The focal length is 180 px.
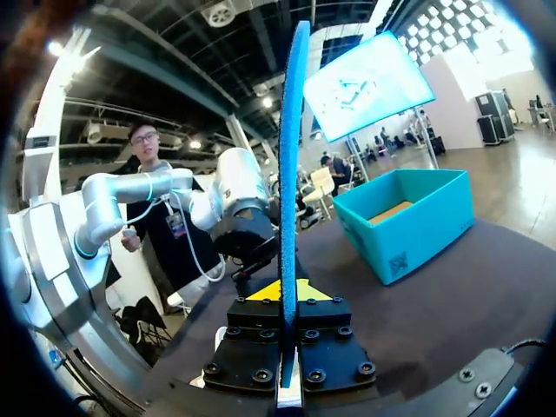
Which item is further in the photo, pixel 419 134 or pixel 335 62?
pixel 419 134

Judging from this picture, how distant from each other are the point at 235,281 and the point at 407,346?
304 mm

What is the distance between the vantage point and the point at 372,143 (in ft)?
17.961

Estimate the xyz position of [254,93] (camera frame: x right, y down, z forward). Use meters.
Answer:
(-1.163, -3.967, 5.020)

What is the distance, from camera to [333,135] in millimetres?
1470

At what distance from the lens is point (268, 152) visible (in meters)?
6.681

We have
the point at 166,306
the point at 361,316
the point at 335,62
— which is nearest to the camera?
the point at 361,316

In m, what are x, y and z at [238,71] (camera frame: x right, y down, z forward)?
(-1.442, -3.955, 3.815)

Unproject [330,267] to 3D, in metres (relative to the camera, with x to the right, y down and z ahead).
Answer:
(0.115, 0.153, 0.500)

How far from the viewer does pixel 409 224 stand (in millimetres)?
287

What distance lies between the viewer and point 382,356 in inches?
7.05

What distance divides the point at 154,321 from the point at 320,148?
643.8 cm

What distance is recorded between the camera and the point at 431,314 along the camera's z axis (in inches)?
7.58

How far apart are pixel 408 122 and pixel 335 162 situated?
12.487 feet

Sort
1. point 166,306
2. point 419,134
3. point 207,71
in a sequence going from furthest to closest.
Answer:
point 419,134
point 207,71
point 166,306

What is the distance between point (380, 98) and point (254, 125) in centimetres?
632.1

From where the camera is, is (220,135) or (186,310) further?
(220,135)

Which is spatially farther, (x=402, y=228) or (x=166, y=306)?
(x=166, y=306)

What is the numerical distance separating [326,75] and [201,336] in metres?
1.817

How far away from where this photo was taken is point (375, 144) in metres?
5.480

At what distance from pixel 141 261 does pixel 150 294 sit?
563mm

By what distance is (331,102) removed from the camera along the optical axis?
1.319 m

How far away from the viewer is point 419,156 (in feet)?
13.939
